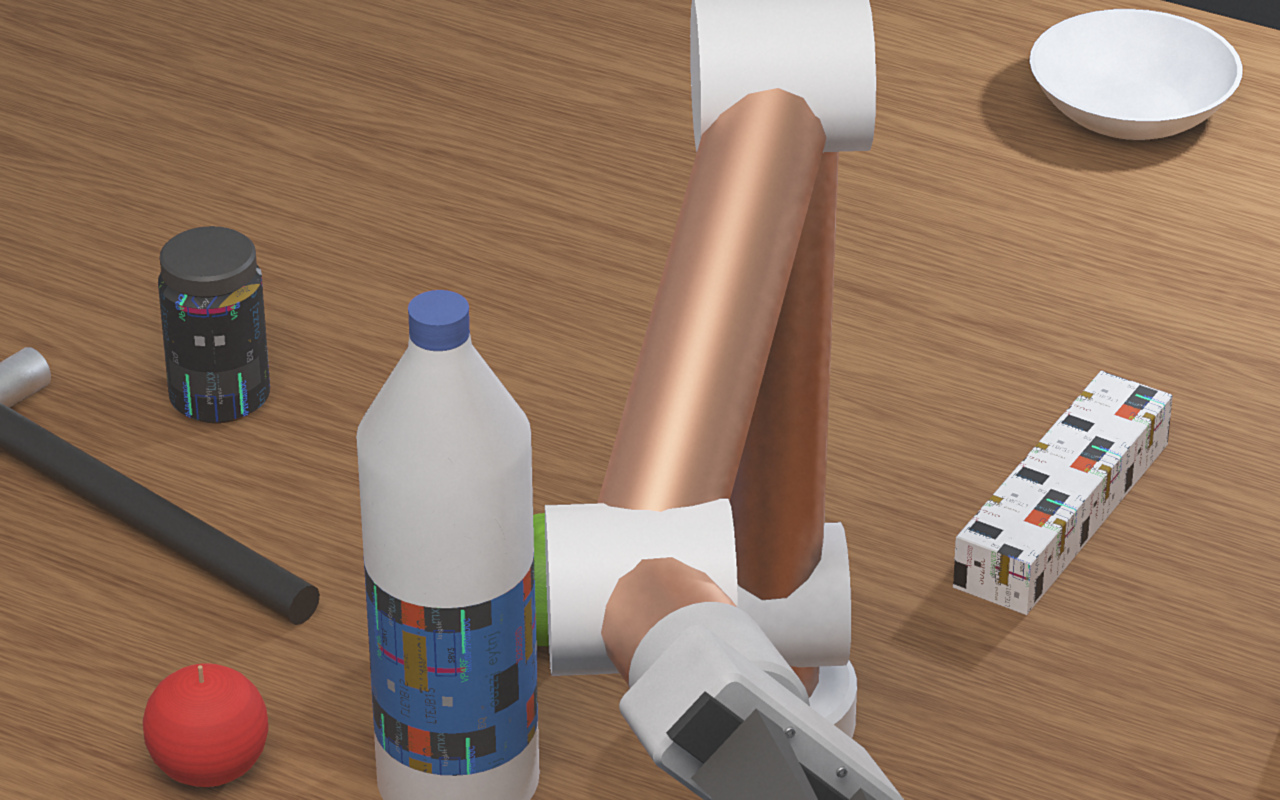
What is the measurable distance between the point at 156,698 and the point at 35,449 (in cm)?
28.0

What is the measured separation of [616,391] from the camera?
233.4 centimetres

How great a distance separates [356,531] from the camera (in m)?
2.225

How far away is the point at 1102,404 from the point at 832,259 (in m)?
0.427

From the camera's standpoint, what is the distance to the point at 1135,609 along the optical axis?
2166mm

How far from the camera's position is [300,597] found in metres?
2.144

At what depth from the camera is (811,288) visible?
1.874m

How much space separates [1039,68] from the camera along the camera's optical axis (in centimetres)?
257.5

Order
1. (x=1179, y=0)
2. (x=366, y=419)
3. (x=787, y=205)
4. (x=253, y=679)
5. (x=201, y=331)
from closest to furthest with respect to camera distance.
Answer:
(x=787, y=205) → (x=366, y=419) → (x=253, y=679) → (x=201, y=331) → (x=1179, y=0)

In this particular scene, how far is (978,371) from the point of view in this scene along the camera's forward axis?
235.0 cm

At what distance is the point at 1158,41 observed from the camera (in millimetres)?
2618

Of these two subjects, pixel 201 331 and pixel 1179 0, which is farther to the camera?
pixel 1179 0

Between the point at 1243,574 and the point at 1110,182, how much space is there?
1.349 ft

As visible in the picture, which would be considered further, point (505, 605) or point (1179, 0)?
point (1179, 0)

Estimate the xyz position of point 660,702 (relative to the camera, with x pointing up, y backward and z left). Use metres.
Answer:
(-0.124, -1.551, -0.008)

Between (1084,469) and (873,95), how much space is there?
1.578 feet

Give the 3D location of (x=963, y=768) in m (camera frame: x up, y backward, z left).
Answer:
(-0.200, -2.059, -0.176)
